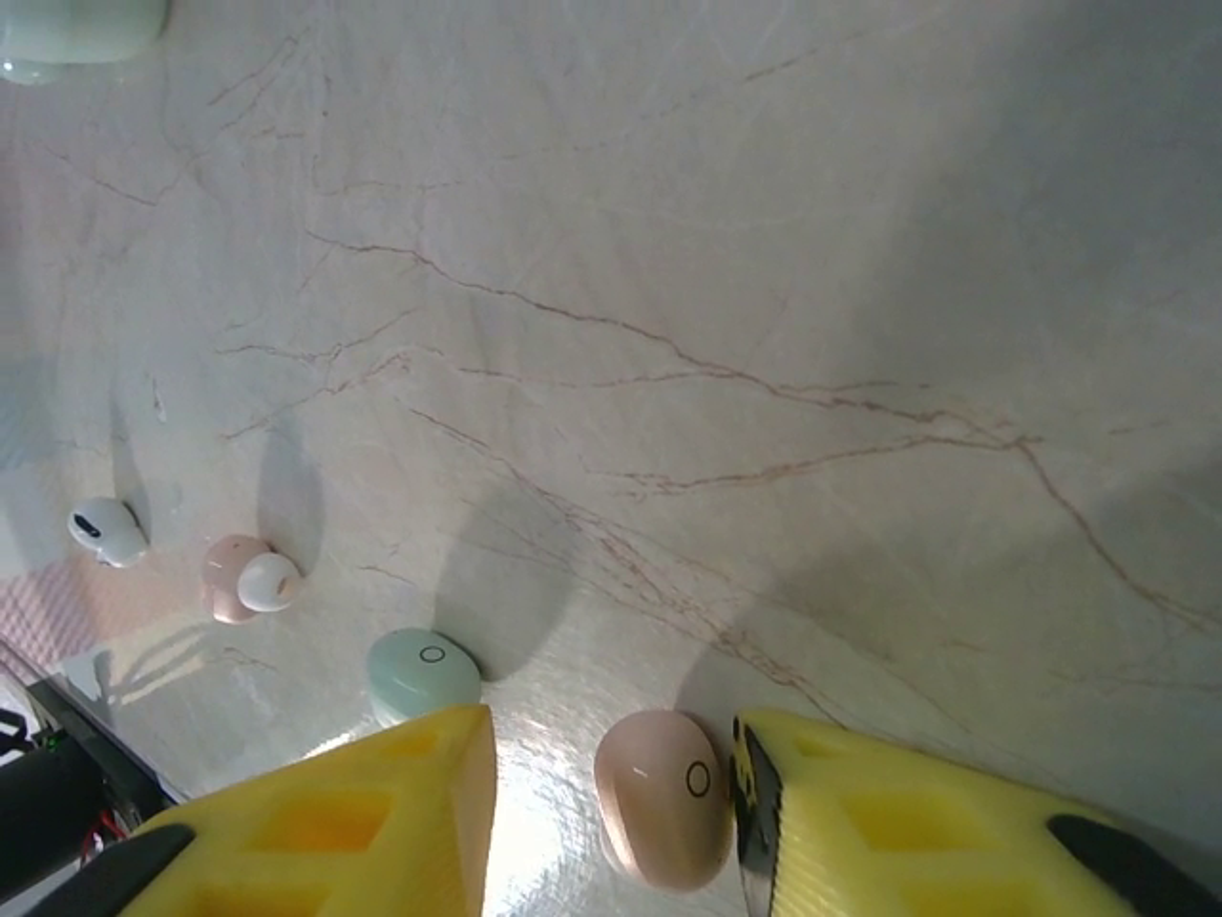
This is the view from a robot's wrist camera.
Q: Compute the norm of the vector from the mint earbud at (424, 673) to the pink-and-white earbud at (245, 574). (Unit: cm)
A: 6.0 centimeters.
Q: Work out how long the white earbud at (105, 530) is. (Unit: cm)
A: 2.3 centimeters.
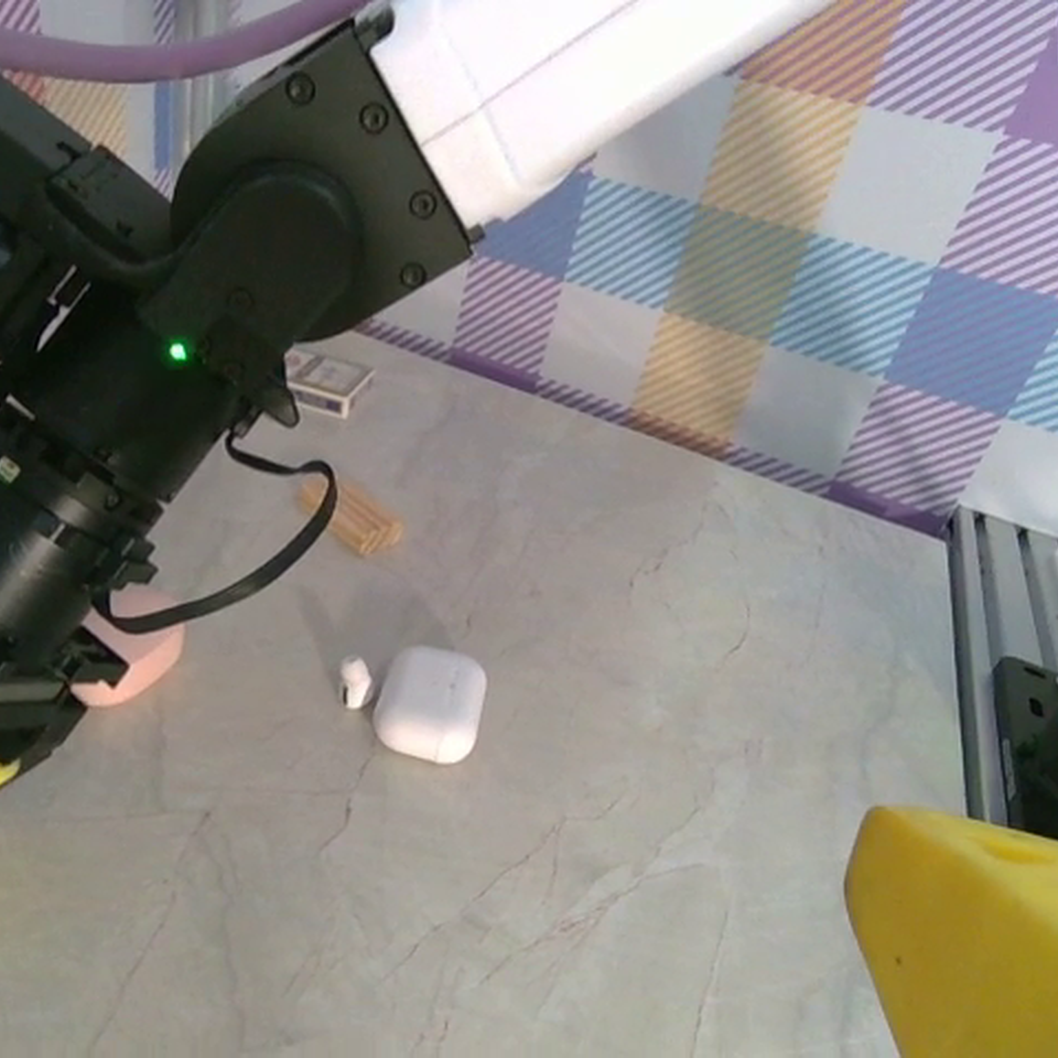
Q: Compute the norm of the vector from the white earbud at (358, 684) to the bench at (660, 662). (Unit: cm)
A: 16.8 centimeters.
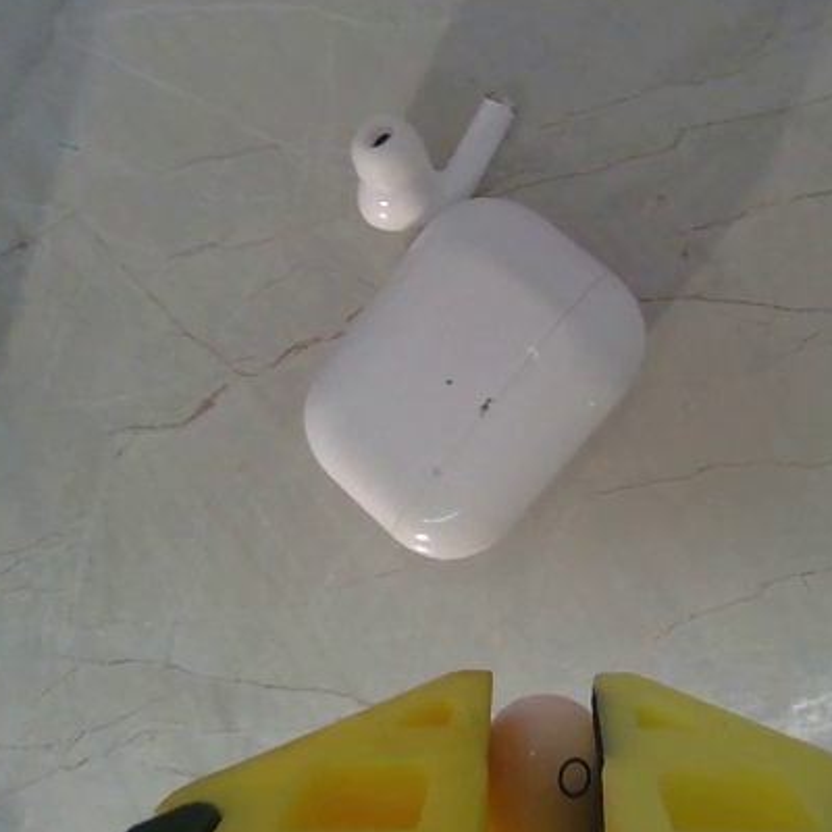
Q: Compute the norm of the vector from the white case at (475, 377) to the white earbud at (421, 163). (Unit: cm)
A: 4.0 centimeters.
